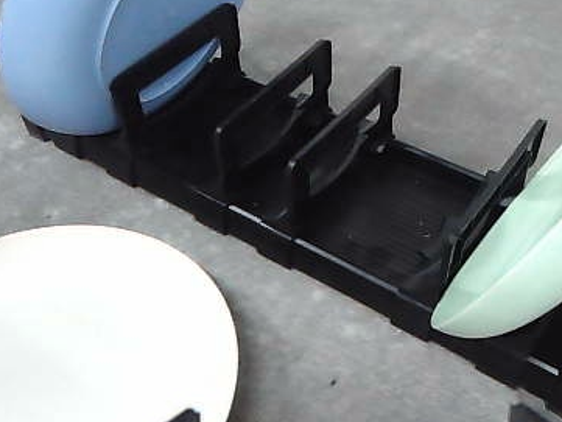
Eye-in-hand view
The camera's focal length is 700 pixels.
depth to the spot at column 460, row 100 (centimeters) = 50.0
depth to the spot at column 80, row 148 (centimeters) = 48.1
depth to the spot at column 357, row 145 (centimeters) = 43.3
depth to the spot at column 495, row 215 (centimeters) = 35.7
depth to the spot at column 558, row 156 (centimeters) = 35.5
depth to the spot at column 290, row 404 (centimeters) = 34.6
